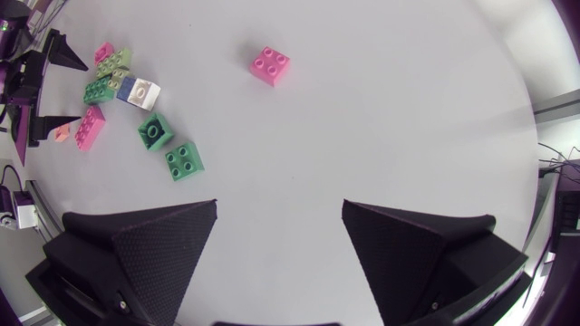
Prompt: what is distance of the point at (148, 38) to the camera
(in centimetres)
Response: Approximately 22.3 cm

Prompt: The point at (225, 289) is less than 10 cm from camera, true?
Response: Nope

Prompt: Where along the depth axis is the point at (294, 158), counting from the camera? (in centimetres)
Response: Approximately 21.0 cm

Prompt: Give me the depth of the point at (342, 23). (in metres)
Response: Approximately 0.222 m

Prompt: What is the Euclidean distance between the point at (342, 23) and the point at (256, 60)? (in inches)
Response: Approximately 5.1 in

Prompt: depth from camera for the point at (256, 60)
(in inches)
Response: Approximately 7.6 in

